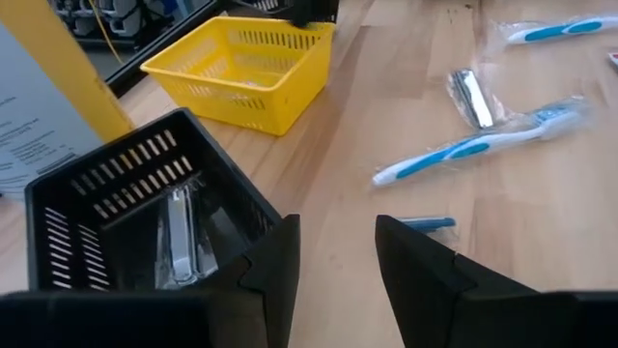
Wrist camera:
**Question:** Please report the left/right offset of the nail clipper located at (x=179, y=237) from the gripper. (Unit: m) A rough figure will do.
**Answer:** 0.10 m to the left

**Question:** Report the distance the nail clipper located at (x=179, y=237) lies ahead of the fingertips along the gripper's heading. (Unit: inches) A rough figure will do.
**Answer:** 3 in

